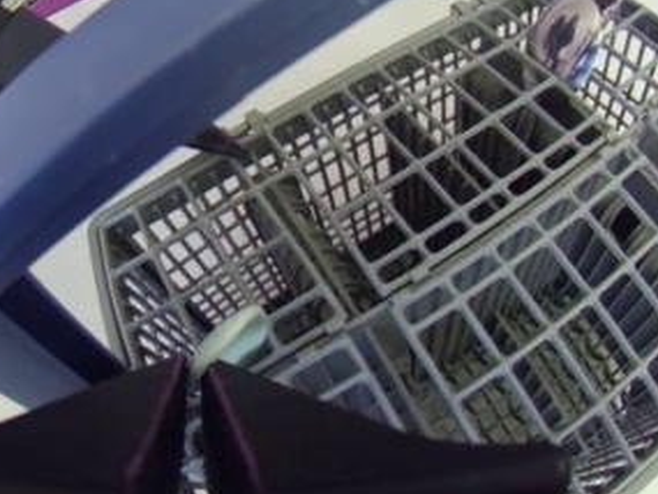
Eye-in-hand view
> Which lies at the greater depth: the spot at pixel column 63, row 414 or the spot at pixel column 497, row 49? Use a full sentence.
In terms of distance to the camera, between the spot at pixel column 63, row 414 and the spot at pixel column 497, row 49 the larger belongs to the spot at pixel column 497, row 49.
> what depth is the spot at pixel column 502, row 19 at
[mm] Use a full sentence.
The spot at pixel column 502, row 19 sits 174 mm from the camera.
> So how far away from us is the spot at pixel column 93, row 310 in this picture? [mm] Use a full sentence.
The spot at pixel column 93, row 310 sits 277 mm from the camera.
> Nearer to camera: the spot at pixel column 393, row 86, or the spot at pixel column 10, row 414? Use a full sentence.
Of the two, the spot at pixel column 393, row 86 and the spot at pixel column 10, row 414, the one nearest the camera is the spot at pixel column 393, row 86.
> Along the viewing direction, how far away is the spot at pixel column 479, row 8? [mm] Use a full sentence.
The distance from the camera to the spot at pixel column 479, row 8 is 174 mm.
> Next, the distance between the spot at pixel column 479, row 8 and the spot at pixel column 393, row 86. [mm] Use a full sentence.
Measured in 3D, the distance from the spot at pixel column 479, row 8 to the spot at pixel column 393, row 86 is 46 mm.
